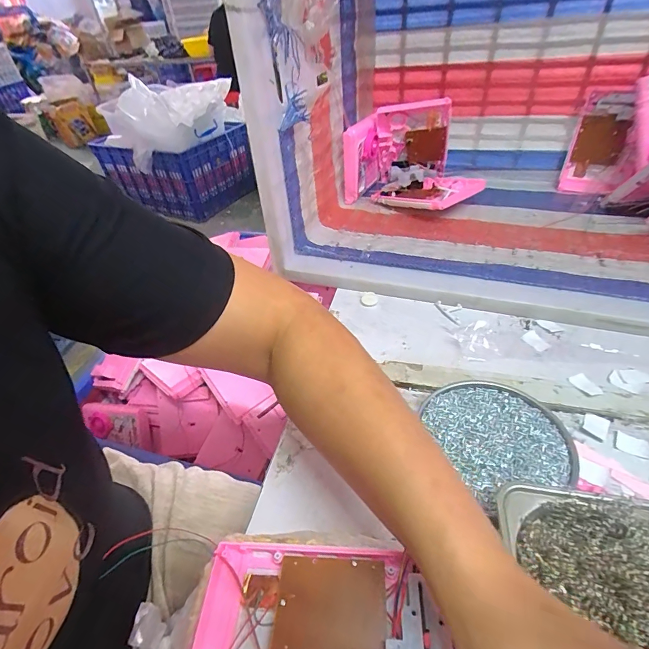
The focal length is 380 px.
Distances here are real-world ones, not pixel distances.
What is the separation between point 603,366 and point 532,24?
0.574 m

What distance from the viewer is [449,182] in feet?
2.358

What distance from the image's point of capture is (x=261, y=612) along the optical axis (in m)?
0.258

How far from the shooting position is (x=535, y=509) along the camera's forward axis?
285 millimetres

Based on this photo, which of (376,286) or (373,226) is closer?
(376,286)

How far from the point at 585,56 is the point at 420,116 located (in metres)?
0.273

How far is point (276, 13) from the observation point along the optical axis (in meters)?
0.439

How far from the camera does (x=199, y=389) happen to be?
2.392 feet

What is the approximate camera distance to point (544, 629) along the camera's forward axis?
164 mm

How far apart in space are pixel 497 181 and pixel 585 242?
25.3cm

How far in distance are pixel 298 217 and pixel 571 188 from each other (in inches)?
20.73

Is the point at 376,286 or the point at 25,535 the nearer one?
the point at 25,535

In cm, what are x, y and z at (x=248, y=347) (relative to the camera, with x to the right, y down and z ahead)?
(-5.6, 1.7, 28.1)

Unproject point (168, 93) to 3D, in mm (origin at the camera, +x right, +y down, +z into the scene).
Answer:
(-983, -1452, 2393)

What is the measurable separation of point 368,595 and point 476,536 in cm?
10.5

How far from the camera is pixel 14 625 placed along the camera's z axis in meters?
0.179

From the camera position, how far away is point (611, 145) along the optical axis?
0.652 meters

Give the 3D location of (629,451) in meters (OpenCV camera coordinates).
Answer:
(0.284, 0.119, 0.355)

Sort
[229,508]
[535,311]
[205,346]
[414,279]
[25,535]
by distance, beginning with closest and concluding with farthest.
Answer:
[25,535], [205,346], [229,508], [535,311], [414,279]

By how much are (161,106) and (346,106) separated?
7.278ft

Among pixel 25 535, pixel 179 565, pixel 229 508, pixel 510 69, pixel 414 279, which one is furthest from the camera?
pixel 510 69

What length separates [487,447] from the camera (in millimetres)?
353
